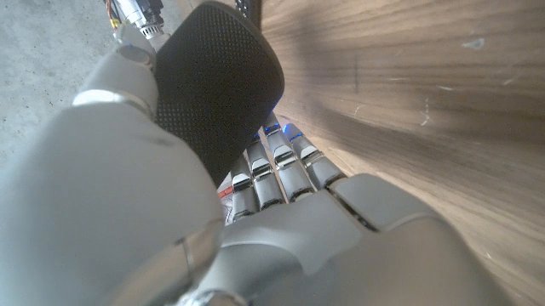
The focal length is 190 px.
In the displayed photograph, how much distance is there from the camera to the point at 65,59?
61.0cm

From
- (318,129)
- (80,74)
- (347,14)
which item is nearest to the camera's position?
(347,14)

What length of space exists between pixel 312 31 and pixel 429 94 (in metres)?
0.116

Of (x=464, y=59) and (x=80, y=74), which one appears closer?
(x=464, y=59)

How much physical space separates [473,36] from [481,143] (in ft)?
0.184

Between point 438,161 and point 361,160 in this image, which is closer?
point 438,161

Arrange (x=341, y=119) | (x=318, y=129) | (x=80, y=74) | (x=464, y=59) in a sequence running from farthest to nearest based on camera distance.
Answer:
(x=80, y=74)
(x=318, y=129)
(x=341, y=119)
(x=464, y=59)

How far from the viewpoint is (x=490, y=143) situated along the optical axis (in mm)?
109

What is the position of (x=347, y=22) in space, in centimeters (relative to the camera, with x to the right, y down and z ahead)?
(6.2, -9.8, 15.0)

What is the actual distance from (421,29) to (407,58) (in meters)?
0.016

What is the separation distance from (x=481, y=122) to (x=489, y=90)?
1.7cm

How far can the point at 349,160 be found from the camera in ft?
0.754

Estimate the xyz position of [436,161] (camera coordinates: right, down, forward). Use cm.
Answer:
(12.4, 0.3, 14.0)

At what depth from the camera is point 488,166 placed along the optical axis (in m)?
0.115

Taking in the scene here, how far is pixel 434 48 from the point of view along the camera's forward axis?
11.1 centimetres

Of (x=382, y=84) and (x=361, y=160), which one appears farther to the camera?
(x=361, y=160)

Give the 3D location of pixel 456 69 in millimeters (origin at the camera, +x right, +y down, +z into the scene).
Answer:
(105, -46, 107)

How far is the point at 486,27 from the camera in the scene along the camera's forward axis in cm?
9.1

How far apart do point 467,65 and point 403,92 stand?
0.036m

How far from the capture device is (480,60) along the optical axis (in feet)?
0.319

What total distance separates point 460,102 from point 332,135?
5.07 inches

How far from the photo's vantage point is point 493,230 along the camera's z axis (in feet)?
0.424

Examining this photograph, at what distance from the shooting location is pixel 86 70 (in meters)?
0.640
